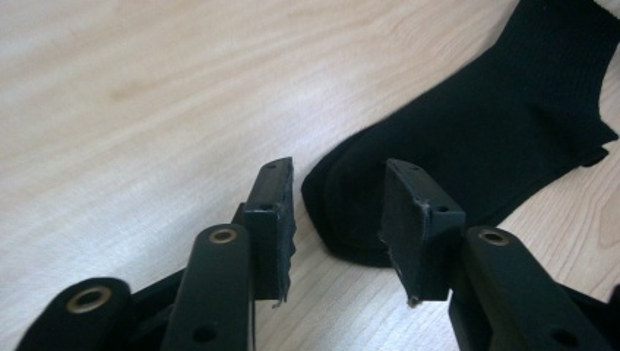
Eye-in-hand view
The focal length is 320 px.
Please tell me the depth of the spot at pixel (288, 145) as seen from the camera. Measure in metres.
0.169 m
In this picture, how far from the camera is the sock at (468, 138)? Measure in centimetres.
18.3 cm
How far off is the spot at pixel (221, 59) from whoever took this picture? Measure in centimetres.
18.7 cm
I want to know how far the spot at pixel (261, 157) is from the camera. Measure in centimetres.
16.4 cm
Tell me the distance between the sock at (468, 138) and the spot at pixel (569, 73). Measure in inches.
4.0 in
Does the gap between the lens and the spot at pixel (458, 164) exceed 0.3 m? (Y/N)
N
